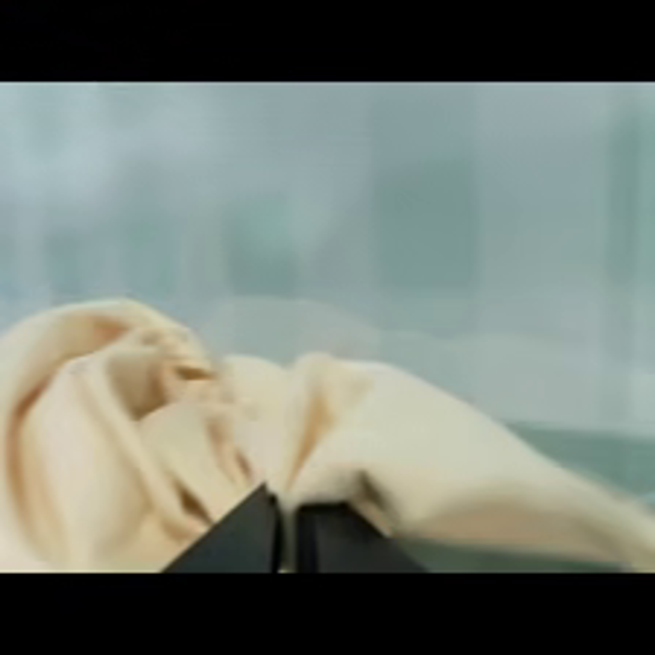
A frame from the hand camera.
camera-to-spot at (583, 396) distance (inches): 8.2
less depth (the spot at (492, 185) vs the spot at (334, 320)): spot at (492, 185)
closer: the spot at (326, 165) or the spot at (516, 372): spot at (516, 372)
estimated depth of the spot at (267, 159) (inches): 11.0
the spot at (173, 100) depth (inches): 12.6
